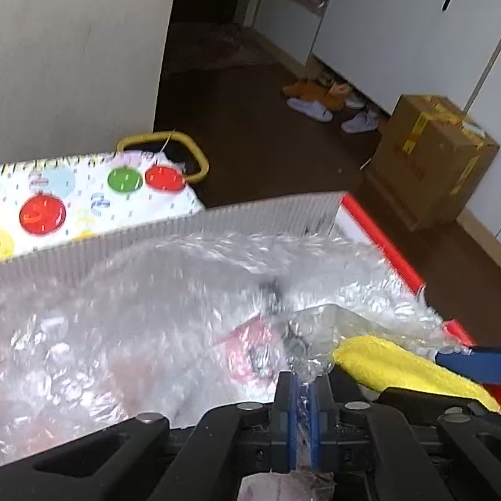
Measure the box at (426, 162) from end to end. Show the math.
True size: about 42.8 cm
Edges: (381, 135), (472, 190)
Size in pixels = sqrt((472 - 381)^2 + (190 - 135)^2) = 106 px
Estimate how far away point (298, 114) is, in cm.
218.9
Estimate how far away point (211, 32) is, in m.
2.585
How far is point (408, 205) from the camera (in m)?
1.782
